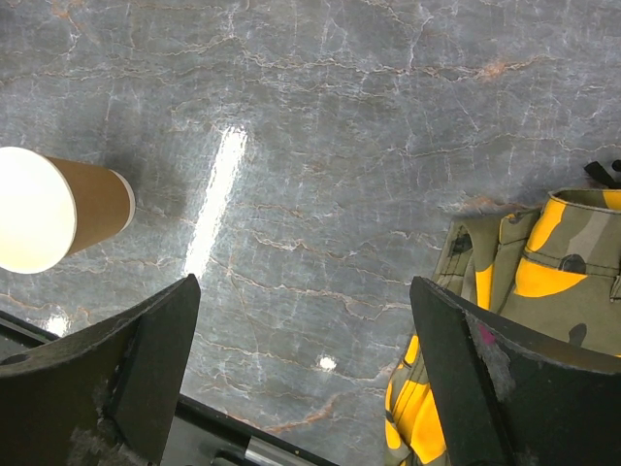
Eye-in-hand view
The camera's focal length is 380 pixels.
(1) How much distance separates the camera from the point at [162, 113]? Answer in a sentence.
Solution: Relative to the camera, the point at [162, 113] sits at a depth of 12.9 in.
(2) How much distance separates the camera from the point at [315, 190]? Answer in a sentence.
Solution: Relative to the camera, the point at [315, 190] sits at a depth of 12.6 in.
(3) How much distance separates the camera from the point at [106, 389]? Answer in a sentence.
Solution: Relative to the camera, the point at [106, 389] sits at a depth of 3.2 in.
